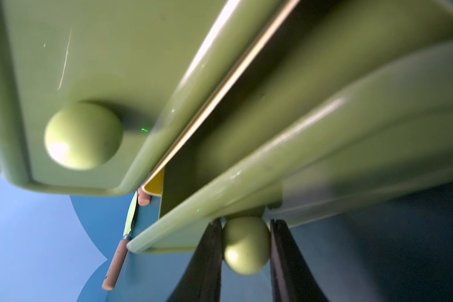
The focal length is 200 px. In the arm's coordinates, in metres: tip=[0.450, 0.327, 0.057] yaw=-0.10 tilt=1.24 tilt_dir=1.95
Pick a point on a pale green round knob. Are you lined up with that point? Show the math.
Pale green round knob: at (84, 130)
Going straight down, the gripper lands at: (238, 236)
Gap right in the picture ~ 0.009 m, ignoring height (the point only appears left of the landing spot because of the viewpoint)
Gap up in the picture ~ 0.027 m
Picture right, in the arm's axes = (cos(yaw), sin(yaw)) = (cos(-0.10), sin(-0.10)) = (0.995, -0.100)
Picture up, in the arm's axes = (-sin(yaw), cos(yaw)) = (0.100, 0.995)
Move = gap right * picture right + gap up * picture up = 0.009 * (0.995, -0.100) + 0.027 * (0.100, 0.995) = (0.012, 0.026) m
New position = tip + move = (0.450, 0.327) + (0.012, 0.026) = (0.462, 0.353) m
Distance to move = sqrt(0.012**2 + 0.026**2) = 0.029 m
Lined up (within 0.02 m)? 0.029 >= 0.02, so no
